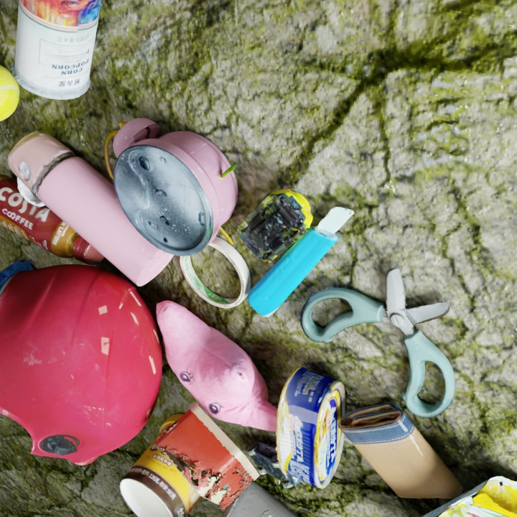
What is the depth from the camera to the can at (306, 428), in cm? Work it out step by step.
Edges: (312, 371), (305, 482)
Physical size across the line of sight ≈ 12.0 cm
Size in pixels = √((312 − 305)² + (482 − 371)²) = 111 px
Focal length ≈ 660 px
Depth = focal length × physical size ÷ size in pixels = 660 × 12.0 ÷ 111 = 71.4 cm
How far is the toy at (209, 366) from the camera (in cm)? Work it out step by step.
Edges: (159, 302), (270, 431)
Physical size across the line of sight ≈ 19.0 cm
Size in pixels = √((270 − 159)² + (431 − 302)²) = 170 px
Depth = focal length × physical size ÷ size in pixels = 660 × 19.0 ÷ 170 = 73.8 cm
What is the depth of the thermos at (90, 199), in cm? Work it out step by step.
Edges: (14, 145), (166, 266)
Physical size across the line of sight ≈ 21.2 cm
Size in pixels = √((166 − 14)² + (266 − 145)²) = 194 px
Depth = focal length × physical size ÷ size in pixels = 660 × 21.2 ÷ 194 = 72.1 cm
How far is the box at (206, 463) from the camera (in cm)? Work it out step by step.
Edges: (173, 424), (239, 494)
Physical size across the line of sight ≈ 11.3 cm
Size in pixels = √((239 − 173)² + (494 − 424)²) = 96 px
Depth = focal length × physical size ÷ size in pixels = 660 × 11.3 ÷ 96 = 77.7 cm
